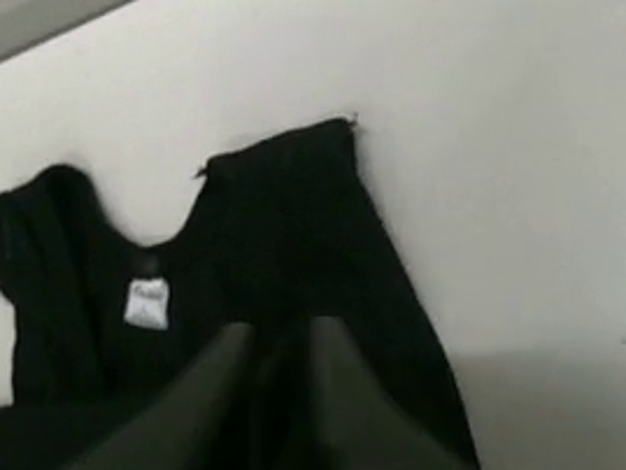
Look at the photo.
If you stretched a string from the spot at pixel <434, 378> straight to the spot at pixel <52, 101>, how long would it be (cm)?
about 23.7cm
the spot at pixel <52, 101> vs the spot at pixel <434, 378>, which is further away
the spot at pixel <52, 101>
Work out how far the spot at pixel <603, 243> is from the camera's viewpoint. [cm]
about 25.7cm
